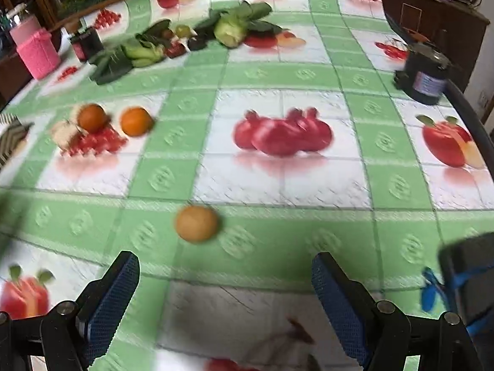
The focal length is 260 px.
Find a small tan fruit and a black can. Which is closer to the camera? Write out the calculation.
Small tan fruit: at (196, 224), depth ≈ 16.1 cm
Black can: at (425, 77), depth ≈ 19.7 cm
Compare the depths: 16.1 < 19.7
Closer to the camera: small tan fruit
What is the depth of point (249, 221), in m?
0.178
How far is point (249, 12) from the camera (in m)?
0.330
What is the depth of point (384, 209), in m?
0.164
